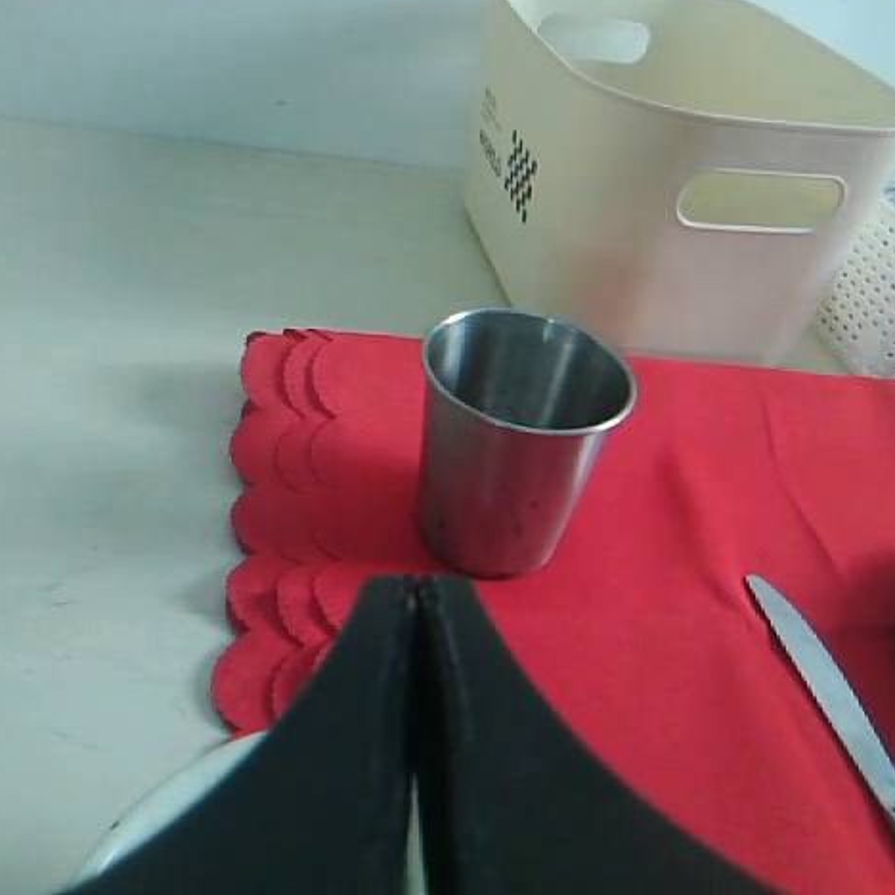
In the real world, how long is the cup, in millimetres? Return JSON.
Answer: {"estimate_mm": 97}
